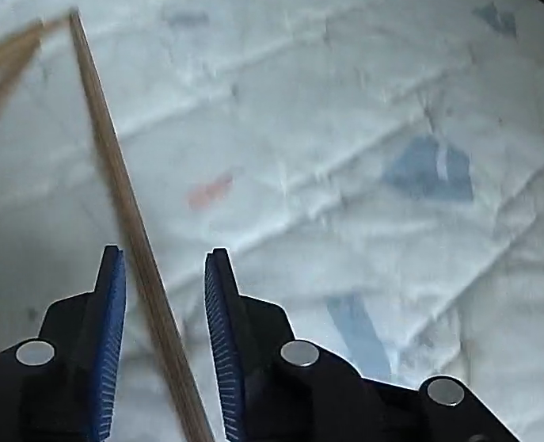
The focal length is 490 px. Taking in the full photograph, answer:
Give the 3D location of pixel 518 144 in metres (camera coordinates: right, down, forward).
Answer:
(0.127, -0.032, 0.224)

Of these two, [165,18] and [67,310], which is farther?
[165,18]

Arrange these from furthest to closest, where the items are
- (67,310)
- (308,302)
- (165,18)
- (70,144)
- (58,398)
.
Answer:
(165,18) > (70,144) > (308,302) > (67,310) > (58,398)

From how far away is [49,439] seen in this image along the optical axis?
0.064 metres

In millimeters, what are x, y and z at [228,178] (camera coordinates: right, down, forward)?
(-17, -17, 192)

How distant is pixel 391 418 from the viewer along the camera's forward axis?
0.078m

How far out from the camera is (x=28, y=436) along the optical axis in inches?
2.45

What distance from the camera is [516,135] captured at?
0.747 ft

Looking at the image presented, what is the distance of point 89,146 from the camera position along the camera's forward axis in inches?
7.59

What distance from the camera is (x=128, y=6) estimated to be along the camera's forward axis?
0.262m

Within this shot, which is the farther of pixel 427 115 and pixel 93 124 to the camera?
pixel 427 115

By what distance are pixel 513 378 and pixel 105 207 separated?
0.540 ft

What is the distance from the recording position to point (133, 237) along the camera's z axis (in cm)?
16.9

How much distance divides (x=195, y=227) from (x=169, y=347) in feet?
0.155

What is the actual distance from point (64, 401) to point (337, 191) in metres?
0.144

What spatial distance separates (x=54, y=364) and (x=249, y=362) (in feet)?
0.109

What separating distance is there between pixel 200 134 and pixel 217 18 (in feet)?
0.320

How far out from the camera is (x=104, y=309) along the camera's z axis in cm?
9.2

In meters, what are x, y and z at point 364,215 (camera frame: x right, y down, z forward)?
(0.036, -0.002, 0.189)

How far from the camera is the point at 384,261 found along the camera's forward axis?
177mm

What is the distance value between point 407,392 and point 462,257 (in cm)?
11.2

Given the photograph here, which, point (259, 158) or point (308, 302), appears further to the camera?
point (259, 158)

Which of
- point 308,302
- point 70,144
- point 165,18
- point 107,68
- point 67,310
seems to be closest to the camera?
point 67,310
